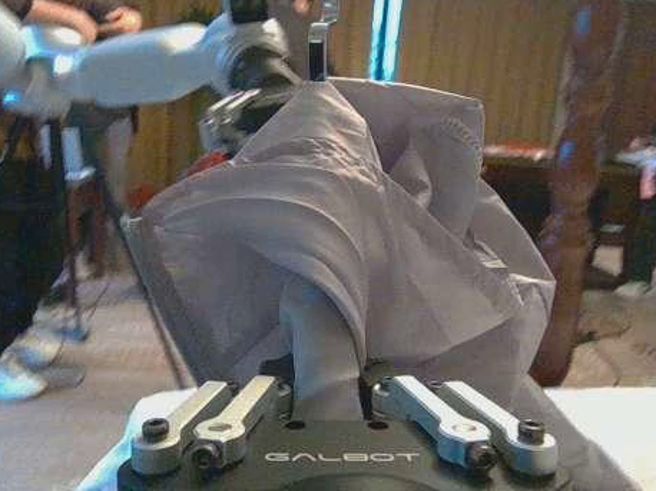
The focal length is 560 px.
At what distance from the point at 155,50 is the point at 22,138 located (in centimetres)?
116.3

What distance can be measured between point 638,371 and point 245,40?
2.575 m

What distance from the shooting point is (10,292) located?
174.7cm

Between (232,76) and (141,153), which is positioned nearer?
(232,76)

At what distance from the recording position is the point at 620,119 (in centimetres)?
468.3

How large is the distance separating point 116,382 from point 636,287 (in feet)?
10.405

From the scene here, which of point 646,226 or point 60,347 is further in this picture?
point 646,226

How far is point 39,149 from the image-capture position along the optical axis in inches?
64.82

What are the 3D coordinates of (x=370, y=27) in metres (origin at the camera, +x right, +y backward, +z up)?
(0.369, -4.977, 1.932)

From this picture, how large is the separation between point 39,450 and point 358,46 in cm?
433.7

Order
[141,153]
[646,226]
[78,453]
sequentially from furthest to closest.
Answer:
[141,153] > [646,226] > [78,453]

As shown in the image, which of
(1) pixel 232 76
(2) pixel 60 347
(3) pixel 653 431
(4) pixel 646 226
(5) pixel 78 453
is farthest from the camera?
(4) pixel 646 226

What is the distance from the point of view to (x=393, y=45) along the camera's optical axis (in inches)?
198.39

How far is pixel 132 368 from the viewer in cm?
204.9

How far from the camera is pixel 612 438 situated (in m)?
0.752

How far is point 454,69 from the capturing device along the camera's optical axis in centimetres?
516.7

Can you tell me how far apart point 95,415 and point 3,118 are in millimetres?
945

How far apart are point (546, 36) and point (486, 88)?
0.691 meters

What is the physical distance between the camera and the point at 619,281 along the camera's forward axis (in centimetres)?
367.1

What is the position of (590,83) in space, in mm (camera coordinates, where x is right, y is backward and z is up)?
(442, -965, 273)

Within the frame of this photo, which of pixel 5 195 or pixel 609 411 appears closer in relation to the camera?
pixel 609 411

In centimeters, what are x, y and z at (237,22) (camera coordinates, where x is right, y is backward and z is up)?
(-8.8, -53.6, 21.7)

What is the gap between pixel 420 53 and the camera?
5101mm
